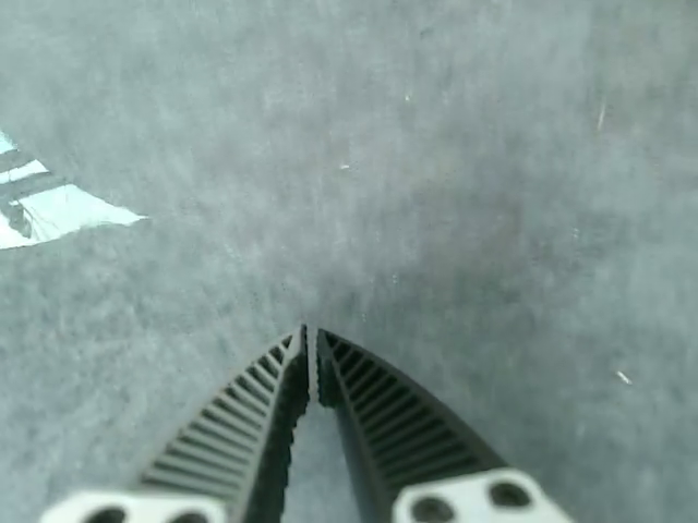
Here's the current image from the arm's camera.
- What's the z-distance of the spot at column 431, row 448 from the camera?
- approx. 8.6 cm
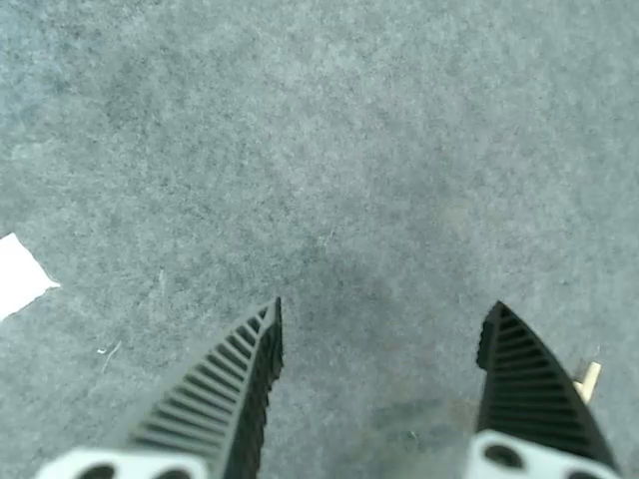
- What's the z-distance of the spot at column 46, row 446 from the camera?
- approx. 16.0 cm
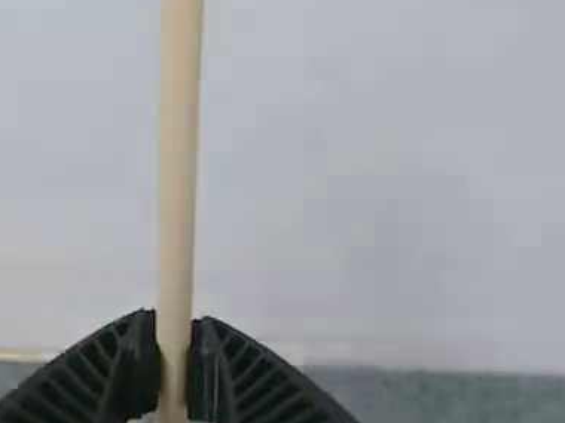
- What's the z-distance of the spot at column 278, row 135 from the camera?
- approx. 39.7 cm
